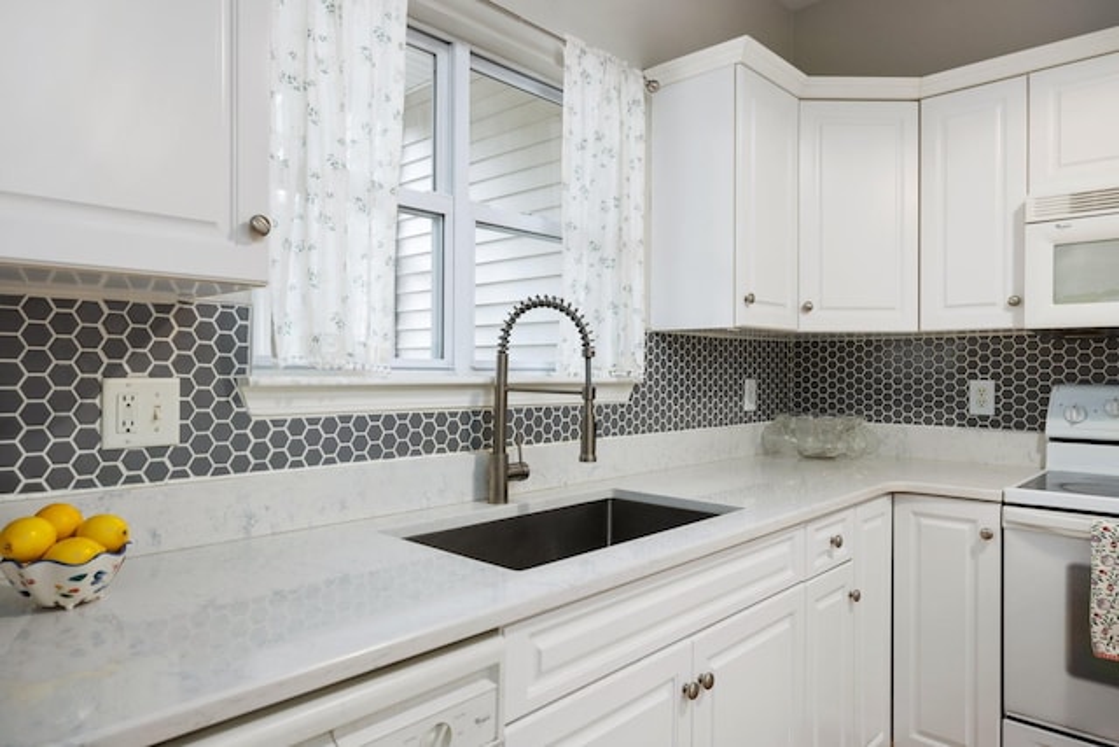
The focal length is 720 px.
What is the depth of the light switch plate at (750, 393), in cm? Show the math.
Edge pixels: (750, 378), (749, 412)
True span ≈ 13.3 cm
Span in pixels = sqrt((750 - 749)^2 + (412 - 378)^2) = 34 px
Depth = focal length * true span / span in pixels = 720 * 13.3 / 34 = 281.6 cm
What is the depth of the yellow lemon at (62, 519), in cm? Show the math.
Edge pixels: (46, 505), (73, 535)
True span ≈ 5.6 cm
Span in pixels = sqrt((73 - 46)^2 + (535 - 505)^2) = 40 px
Depth = focal length * true span / span in pixels = 720 * 5.6 / 40 = 100.8 cm
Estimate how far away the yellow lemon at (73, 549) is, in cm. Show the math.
Edge pixels: (46, 552), (105, 552)
True span ≈ 7.8 cm
Span in pixels = 105 - 46 = 59 px
Depth = focal length * true span / span in pixels = 720 * 7.8 / 59 = 95.2 cm
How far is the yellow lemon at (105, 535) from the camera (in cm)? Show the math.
Edge pixels: (84, 520), (129, 542)
True span ≈ 6.9 cm
Span in pixels = sqrt((129 - 84)^2 + (542 - 520)^2) = 50 px
Depth = focal length * true span / span in pixels = 720 * 6.9 / 50 = 99.4 cm
